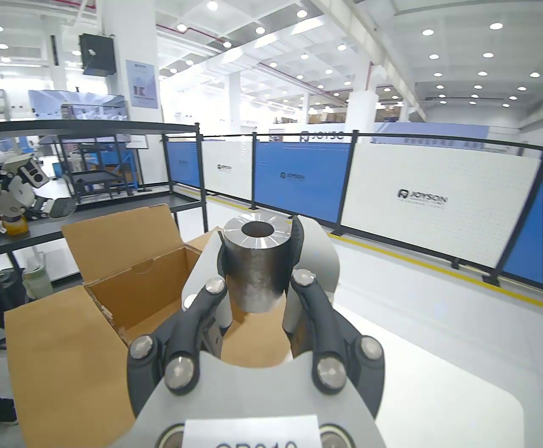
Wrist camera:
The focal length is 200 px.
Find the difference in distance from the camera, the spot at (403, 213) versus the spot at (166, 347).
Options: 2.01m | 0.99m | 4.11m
2.01m

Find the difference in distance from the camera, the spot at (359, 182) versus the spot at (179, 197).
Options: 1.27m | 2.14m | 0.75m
1.27m

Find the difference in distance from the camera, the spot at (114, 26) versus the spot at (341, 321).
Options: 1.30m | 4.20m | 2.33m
2.33m

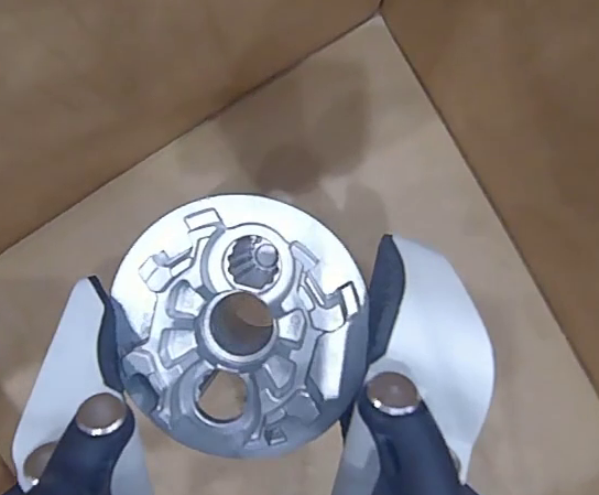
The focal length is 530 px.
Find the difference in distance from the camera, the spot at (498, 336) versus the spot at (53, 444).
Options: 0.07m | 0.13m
0.13m

